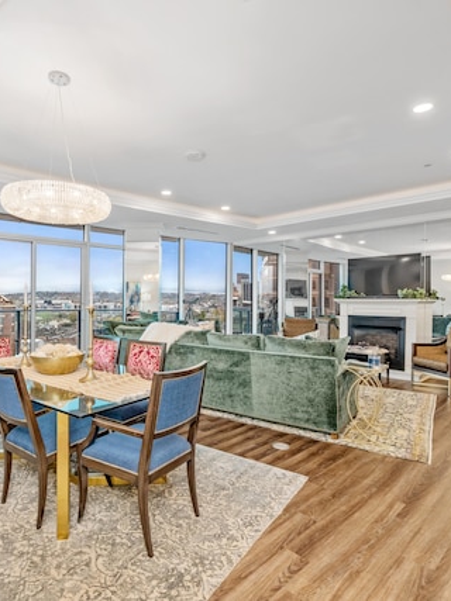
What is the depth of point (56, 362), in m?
2.81
